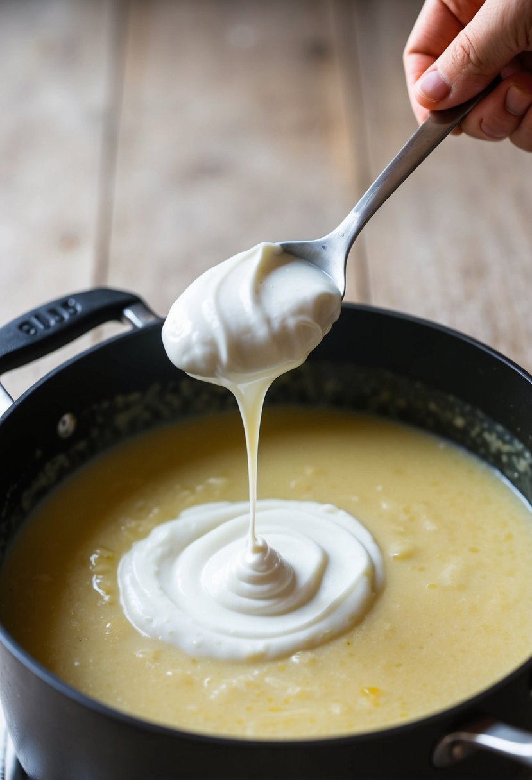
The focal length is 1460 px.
[request] How far off is the metal spoon from whoever took this picture, in centimeters? Leave out the unit.
[reply] 64.1
[request] Distance of the surface at (347, 567) relative to the metal spoon @ (380, 192), in centimeters? Leave out the unit.
[reply] 16.7
[request] How far is the surface at (464, 532) from where the picture was taken, in centimeters? Leave out the unit.
[reply] 67.9
[request] What distance separates the surface at (69, 440) from the surface at (376, 514), in centimeters? Leave out the unit.
[reply] 15.4
[request] From where this photo was taken, how far away is the surface at (376, 514), in centimeters? Leave out the unit.
[reply] 68.9
[request] Let me know whether the surface at (347, 567) is farther from the camera than 150cm.
[reply] no
[request] Estimate the camera's range to the surface at (69, 440). (Unit: centimeters) Leave out the unit.
[reply] 71.3
